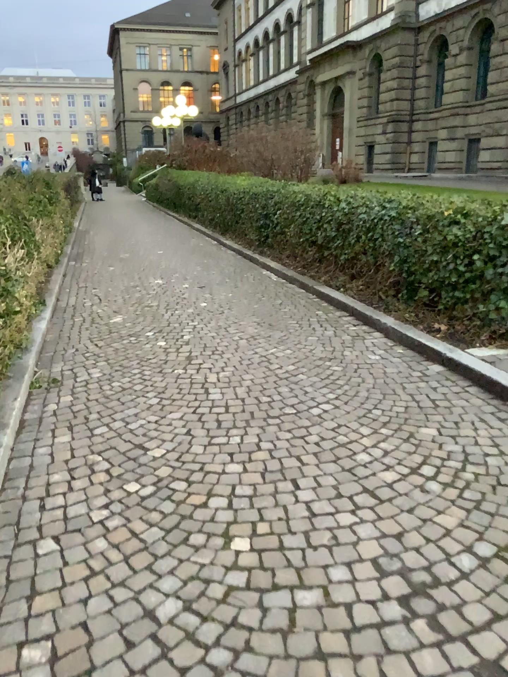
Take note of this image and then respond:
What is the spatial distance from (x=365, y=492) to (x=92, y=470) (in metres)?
1.36

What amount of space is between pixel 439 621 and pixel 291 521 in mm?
722

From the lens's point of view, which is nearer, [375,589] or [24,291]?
[375,589]

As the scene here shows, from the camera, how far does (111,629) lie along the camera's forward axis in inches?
72.7

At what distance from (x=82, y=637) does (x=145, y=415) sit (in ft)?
5.65

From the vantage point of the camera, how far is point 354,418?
11.1 feet

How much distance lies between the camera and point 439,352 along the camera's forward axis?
436 centimetres

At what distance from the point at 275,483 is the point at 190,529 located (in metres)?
0.50

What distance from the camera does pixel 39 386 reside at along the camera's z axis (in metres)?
3.94

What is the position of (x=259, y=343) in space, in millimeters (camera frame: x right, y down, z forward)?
(54, 107, 4699)

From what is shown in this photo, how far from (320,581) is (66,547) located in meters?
1.02

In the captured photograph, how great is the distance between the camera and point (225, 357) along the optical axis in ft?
14.5

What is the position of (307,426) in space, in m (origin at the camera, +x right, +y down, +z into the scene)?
(0.32, 0.56, 3.29)

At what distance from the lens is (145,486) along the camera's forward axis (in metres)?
2.69

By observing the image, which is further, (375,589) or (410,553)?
(410,553)

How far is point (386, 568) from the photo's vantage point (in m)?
2.10

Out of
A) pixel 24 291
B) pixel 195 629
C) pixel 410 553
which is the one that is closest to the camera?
pixel 195 629

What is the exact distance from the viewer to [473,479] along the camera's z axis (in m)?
2.69

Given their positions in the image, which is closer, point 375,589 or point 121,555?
point 375,589

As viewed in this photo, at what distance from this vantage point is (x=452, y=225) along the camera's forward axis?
4.86 meters

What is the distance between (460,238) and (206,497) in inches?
127

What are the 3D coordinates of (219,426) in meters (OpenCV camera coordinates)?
(-0.20, 0.56, 3.31)

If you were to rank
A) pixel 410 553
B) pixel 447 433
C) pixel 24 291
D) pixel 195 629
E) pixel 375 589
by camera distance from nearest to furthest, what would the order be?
pixel 195 629 → pixel 375 589 → pixel 410 553 → pixel 447 433 → pixel 24 291
